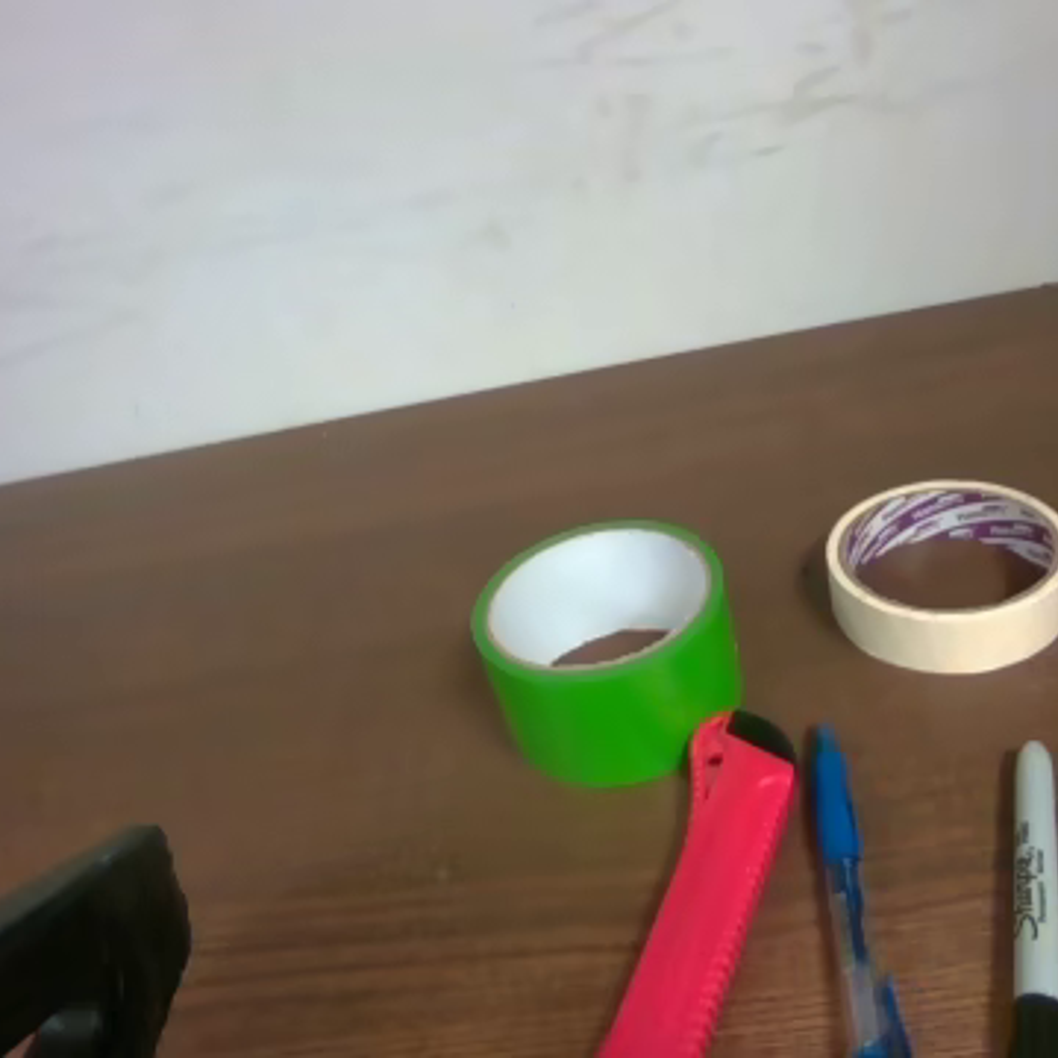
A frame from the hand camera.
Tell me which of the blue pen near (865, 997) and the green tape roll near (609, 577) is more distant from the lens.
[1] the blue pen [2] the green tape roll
[2]
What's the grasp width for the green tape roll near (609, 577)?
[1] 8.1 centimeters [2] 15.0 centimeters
[1]
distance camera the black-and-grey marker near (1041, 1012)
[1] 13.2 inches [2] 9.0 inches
[2]
